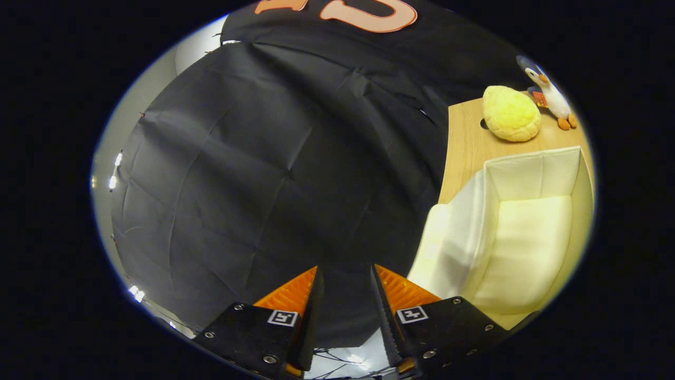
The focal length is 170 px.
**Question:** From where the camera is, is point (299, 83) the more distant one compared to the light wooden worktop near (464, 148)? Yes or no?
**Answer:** Yes.

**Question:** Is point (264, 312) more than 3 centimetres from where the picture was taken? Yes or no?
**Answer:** Yes.

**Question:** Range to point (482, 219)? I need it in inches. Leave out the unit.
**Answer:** 6.3

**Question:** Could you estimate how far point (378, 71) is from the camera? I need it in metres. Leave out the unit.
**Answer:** 0.560

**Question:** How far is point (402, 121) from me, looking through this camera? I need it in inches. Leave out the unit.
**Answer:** 28.4

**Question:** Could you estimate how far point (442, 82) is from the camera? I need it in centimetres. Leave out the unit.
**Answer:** 49.0

